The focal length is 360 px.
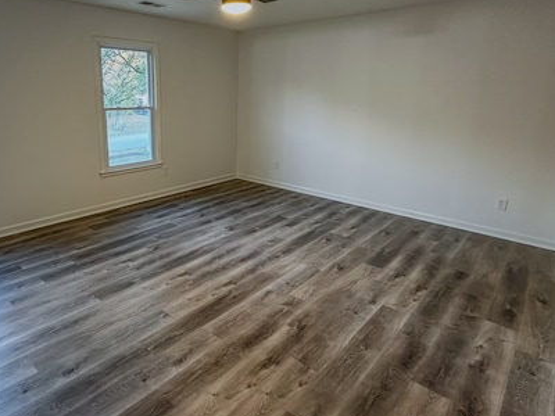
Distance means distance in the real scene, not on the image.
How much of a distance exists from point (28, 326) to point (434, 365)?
2559mm

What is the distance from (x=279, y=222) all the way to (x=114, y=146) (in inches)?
93.0

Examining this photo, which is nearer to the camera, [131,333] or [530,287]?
[131,333]

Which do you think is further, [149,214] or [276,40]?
[276,40]

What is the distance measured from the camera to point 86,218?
166 inches

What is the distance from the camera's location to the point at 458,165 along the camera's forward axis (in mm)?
4538

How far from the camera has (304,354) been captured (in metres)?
2.38

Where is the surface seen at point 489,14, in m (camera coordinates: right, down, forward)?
(2.12, -2.01, 3.96)

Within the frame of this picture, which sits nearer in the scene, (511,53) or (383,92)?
(511,53)

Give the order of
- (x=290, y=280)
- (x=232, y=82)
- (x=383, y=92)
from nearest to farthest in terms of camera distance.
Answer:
1. (x=290, y=280)
2. (x=383, y=92)
3. (x=232, y=82)

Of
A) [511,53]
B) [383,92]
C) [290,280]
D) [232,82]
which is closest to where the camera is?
[290,280]

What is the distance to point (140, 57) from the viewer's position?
4.48 meters

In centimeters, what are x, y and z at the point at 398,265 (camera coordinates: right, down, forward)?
(106, 49, 363)

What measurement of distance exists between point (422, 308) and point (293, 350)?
1.12m

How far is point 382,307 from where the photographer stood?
2.95m

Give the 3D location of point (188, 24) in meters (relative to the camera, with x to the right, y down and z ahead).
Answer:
(-1.30, -2.67, 4.87)

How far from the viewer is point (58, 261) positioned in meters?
3.13

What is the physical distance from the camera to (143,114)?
15.4ft

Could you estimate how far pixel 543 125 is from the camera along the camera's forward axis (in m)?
4.00

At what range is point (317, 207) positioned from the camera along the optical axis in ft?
16.8

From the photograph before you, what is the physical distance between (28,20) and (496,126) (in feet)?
16.5

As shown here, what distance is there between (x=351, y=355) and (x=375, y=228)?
2287 millimetres

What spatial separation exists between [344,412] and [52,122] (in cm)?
386
